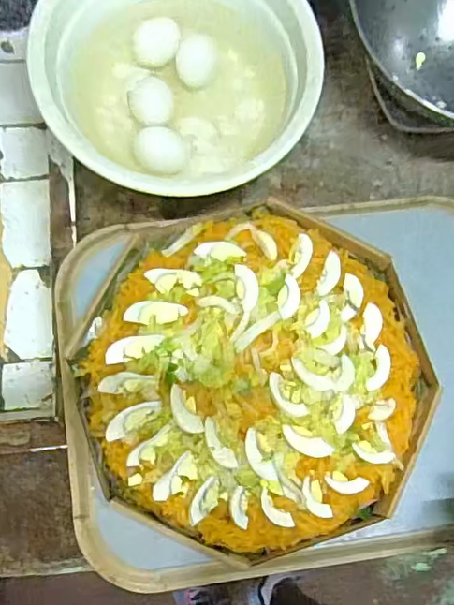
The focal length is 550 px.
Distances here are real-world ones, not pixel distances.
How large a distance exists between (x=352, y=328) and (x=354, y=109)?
0.259 metres

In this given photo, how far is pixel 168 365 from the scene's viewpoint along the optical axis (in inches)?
18.43

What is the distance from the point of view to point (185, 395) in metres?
0.462

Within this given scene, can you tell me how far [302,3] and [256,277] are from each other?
0.839 feet

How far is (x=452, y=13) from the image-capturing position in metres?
0.620

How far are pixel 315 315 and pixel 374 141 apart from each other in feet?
0.759

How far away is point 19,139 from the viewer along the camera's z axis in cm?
70.8

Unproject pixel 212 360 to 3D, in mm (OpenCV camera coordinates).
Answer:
(-13, 51, 468)

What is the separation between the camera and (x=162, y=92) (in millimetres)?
572

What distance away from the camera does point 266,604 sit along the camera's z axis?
3.533 feet

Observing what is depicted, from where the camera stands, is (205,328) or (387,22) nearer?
(205,328)

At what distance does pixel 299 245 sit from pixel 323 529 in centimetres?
25.2

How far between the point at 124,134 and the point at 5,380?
11.76 inches

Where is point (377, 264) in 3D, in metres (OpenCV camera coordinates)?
(0.141, -0.033, 0.524)

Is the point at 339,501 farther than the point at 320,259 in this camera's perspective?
No

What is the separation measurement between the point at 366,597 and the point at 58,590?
0.718m

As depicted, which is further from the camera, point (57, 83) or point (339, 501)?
point (57, 83)

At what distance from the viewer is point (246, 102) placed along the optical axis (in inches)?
23.46

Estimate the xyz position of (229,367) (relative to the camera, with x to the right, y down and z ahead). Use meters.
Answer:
(0.003, 0.057, 0.466)

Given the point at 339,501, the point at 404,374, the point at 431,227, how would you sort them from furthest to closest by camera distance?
the point at 431,227 → the point at 404,374 → the point at 339,501

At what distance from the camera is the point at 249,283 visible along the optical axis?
48.9 centimetres

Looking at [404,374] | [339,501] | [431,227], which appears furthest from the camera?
[431,227]

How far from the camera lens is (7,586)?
3.860ft
